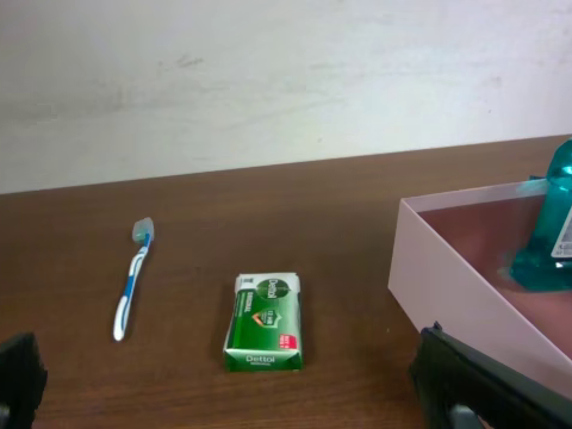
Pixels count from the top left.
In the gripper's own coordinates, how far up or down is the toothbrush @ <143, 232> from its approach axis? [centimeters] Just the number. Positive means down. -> +15.0
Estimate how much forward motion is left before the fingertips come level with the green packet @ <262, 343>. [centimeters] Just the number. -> 13.9
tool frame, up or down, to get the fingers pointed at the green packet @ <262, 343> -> down
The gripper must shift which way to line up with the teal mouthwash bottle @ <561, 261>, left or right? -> right
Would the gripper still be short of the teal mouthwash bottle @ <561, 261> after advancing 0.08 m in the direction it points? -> yes
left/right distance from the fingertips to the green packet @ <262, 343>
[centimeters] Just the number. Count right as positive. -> +2.3
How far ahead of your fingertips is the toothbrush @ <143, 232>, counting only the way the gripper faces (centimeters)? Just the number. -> 33.5
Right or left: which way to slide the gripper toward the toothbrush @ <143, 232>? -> left
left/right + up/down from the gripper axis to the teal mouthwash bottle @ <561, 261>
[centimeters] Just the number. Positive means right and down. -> [+26.2, +9.4]
